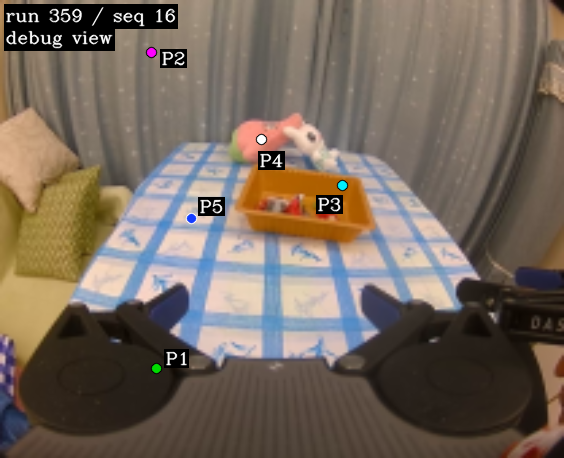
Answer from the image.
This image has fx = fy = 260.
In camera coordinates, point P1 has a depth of 5.3 cm.
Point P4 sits 75.7 cm from the camera.
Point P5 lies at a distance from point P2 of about 75.3 cm.
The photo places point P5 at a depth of 55.8 cm.
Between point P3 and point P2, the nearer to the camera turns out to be point P3.
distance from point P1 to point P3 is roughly 63.3 cm
